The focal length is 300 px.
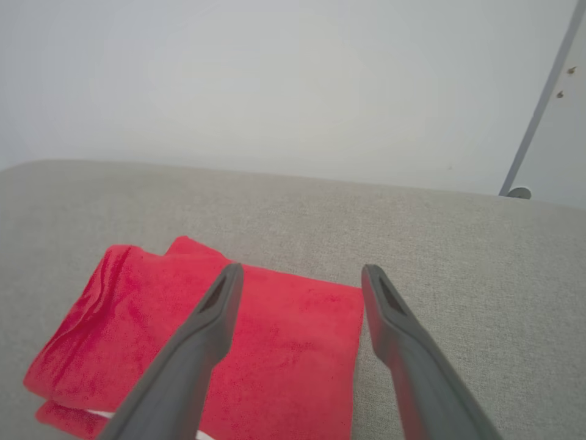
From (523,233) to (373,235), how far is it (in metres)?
0.175

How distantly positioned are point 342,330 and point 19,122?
2.923ft

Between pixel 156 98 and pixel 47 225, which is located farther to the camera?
pixel 156 98

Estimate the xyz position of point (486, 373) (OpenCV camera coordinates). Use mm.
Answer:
(145, 115, 220)

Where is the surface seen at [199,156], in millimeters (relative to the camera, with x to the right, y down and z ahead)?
(-211, -144, 691)

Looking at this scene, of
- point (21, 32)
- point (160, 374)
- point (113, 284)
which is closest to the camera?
point (160, 374)

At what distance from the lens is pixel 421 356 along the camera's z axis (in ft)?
0.236

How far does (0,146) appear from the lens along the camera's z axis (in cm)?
77.7

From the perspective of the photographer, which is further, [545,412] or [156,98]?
[156,98]

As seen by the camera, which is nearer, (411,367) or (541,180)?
(411,367)

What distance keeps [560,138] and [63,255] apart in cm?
80.9

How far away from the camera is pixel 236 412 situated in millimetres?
185

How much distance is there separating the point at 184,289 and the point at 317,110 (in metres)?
0.434

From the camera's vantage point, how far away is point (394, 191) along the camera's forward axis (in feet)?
1.386

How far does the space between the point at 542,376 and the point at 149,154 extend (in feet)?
2.493

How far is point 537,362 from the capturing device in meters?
0.224

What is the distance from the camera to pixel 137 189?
45.5cm

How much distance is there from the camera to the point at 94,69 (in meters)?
0.611

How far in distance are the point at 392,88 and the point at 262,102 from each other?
0.239 meters

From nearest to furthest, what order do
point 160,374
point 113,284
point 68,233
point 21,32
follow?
point 160,374 → point 113,284 → point 68,233 → point 21,32

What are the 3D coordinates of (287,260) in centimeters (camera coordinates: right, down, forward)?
(-0.5, 4.2, 31.5)

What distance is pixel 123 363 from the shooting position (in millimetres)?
216

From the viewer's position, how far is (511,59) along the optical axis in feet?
1.450
